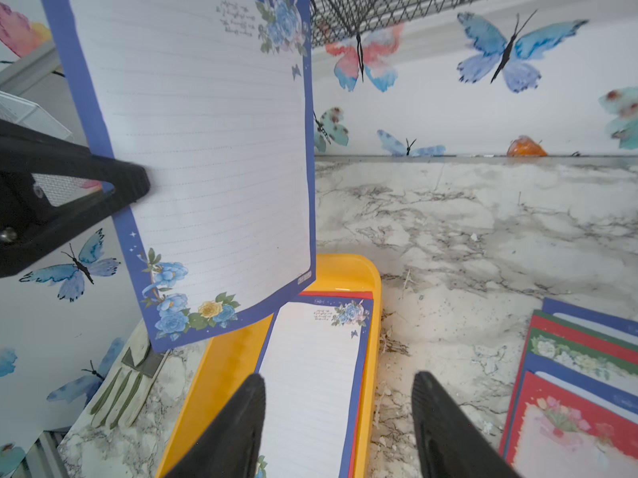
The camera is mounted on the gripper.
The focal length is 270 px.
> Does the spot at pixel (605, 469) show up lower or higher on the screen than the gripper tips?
Lower.
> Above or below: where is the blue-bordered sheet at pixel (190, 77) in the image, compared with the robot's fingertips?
Above.
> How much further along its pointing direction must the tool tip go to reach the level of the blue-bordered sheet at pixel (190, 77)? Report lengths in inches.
3.5 inches.
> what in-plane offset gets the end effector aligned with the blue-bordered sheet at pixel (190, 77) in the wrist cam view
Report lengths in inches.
2.8 inches to the left, 3.7 inches up.
